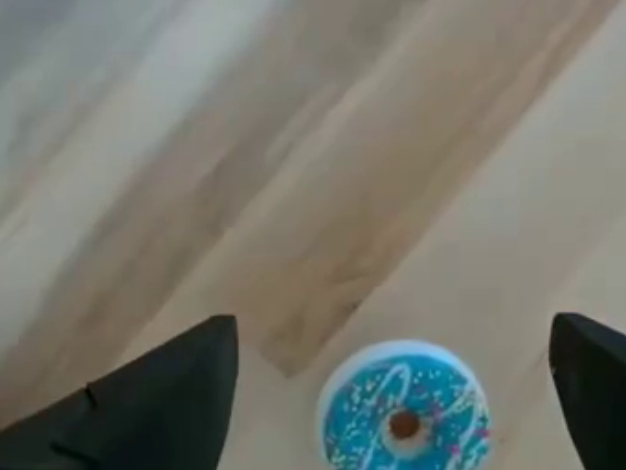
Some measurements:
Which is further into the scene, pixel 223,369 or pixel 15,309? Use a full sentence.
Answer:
Checking pixel 223,369 against pixel 15,309, the farther from the camera turns out to be pixel 15,309.
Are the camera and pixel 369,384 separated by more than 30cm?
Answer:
Nope
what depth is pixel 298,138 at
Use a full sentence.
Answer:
The z-distance from the camera to pixel 298,138 is 17.1cm.
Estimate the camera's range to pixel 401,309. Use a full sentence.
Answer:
Relative to the camera, pixel 401,309 sits at a depth of 17.7cm.
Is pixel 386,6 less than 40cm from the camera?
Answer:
Yep
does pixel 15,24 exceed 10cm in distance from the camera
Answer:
Yep
